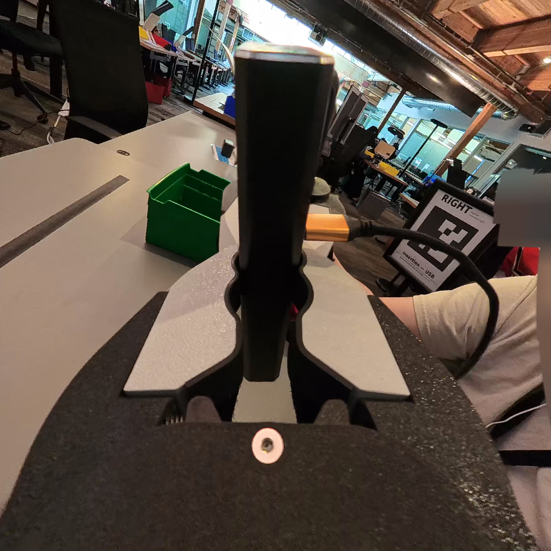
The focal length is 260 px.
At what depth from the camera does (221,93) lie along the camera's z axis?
2440 mm

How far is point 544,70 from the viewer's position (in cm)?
469.6

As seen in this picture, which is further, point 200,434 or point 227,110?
point 227,110

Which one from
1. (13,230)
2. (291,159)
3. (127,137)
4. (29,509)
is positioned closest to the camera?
(29,509)

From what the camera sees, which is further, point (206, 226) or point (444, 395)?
point (206, 226)

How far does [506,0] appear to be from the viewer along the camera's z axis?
3714 millimetres

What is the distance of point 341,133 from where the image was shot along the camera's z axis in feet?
5.67

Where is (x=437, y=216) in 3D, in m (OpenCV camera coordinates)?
(0.508, -0.189, 0.814)

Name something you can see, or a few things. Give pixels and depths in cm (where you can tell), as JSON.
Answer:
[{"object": "green bin", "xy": [184, 216], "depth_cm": 41.5}, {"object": "gold USB plug", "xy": [328, 227], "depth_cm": 10.8}, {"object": "long black USB hub", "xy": [272, 190], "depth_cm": 7.5}, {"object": "grey table", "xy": [46, 290], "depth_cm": 31.7}, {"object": "black braided cable", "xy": [490, 298]}]

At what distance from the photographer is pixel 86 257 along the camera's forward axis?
380mm

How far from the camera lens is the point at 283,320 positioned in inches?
4.69

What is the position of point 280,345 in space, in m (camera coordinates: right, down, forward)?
(0.002, 0.034, 0.130)

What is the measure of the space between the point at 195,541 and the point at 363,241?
11.425 feet

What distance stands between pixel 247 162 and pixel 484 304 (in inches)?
19.57

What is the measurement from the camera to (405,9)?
426.5 cm

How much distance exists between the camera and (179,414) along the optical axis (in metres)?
0.07

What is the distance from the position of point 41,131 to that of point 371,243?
348.2 cm

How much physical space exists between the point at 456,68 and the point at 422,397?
7103 millimetres
